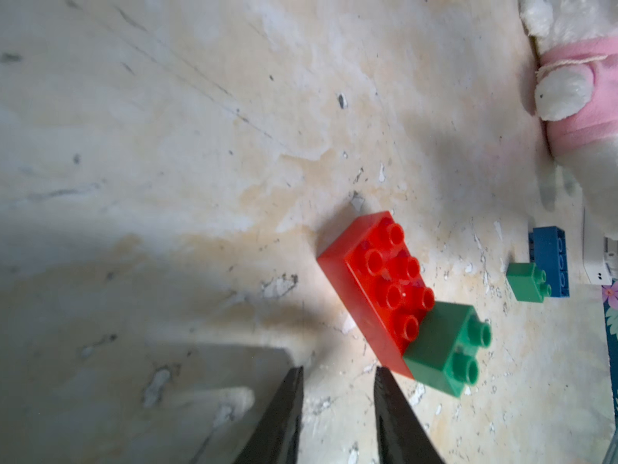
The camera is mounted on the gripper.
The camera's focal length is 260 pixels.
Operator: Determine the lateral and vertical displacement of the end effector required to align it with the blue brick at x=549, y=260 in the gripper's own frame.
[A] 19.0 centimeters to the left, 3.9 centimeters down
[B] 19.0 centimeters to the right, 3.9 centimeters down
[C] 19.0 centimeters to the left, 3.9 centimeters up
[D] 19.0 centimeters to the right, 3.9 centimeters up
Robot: B
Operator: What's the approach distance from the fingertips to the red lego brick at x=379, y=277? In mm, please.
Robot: 19 millimeters
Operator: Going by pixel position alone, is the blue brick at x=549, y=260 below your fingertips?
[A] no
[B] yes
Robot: A
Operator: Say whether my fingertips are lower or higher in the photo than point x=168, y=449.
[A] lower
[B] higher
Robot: B
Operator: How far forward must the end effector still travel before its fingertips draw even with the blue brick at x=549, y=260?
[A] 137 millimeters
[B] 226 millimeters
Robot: A
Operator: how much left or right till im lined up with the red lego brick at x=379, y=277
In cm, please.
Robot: 1.4 centimeters to the right
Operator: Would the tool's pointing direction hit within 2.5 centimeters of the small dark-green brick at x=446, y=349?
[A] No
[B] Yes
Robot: A
